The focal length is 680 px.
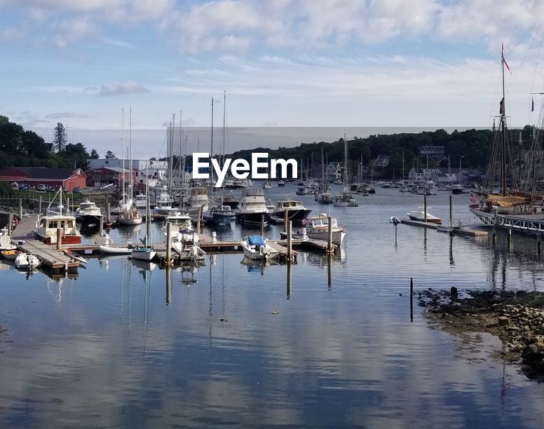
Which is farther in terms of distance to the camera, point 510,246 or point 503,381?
point 510,246

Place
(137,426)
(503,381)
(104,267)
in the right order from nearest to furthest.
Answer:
(137,426)
(503,381)
(104,267)

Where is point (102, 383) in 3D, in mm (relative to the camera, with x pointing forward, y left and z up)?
(24101, 5829, -5794)

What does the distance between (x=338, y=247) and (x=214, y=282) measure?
2000cm

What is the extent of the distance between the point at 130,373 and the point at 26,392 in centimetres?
369

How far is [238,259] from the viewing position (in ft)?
194

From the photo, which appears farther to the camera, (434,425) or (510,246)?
(510,246)

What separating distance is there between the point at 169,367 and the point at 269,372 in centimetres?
385

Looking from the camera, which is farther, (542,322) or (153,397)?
(542,322)

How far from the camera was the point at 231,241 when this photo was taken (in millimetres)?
67980

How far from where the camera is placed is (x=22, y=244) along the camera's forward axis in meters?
61.9

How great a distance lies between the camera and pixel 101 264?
182 ft

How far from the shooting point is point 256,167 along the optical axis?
257ft

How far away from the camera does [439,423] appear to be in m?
20.3

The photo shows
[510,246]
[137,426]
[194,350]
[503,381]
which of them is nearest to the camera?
[137,426]

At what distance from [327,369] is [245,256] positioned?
104 ft

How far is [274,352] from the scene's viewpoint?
28.3 meters

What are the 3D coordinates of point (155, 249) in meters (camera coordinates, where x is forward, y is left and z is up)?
(56.35, 9.52, -2.85)

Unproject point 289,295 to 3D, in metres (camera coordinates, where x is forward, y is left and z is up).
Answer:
(42.24, -1.12, -4.96)

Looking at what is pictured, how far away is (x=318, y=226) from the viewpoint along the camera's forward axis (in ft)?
233

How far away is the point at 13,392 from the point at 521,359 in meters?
18.5

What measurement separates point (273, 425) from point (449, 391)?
21.6ft

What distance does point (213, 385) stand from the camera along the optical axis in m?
23.9
